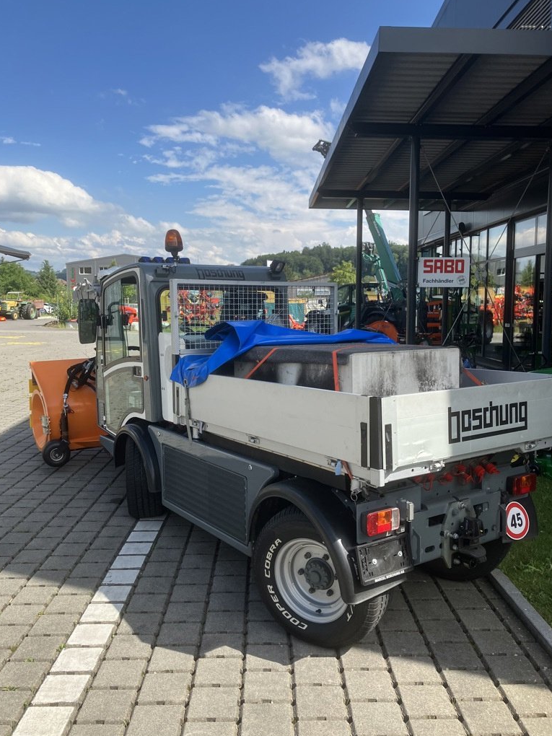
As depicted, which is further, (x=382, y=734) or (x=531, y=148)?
(x=531, y=148)

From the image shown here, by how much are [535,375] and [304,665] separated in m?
2.30

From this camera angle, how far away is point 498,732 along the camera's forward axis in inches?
103

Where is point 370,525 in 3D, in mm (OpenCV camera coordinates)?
(477, 796, 2964)

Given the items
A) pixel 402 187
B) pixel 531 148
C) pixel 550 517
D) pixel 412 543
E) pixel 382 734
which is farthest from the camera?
pixel 402 187

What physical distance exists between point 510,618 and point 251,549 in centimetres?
162

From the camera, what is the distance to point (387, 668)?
10.2 ft

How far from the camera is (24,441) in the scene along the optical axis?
8451 millimetres

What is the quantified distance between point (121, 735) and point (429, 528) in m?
1.82

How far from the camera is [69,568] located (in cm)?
432

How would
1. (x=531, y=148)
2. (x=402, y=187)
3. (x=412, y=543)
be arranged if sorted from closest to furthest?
(x=412, y=543)
(x=531, y=148)
(x=402, y=187)

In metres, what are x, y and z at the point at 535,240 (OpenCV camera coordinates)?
(5.30, -2.60, 11.96)

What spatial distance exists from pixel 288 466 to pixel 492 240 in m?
12.7

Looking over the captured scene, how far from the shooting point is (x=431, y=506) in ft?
10.7

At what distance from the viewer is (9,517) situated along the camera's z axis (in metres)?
5.40

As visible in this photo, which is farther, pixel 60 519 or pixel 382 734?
pixel 60 519

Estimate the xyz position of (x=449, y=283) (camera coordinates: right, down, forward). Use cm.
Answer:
(274, -133, 927)

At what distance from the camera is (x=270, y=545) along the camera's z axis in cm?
343

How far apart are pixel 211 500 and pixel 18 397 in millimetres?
9626

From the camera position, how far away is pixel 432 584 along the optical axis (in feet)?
13.1

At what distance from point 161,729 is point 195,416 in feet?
6.47

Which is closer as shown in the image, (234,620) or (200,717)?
(200,717)

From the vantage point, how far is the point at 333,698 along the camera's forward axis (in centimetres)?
287
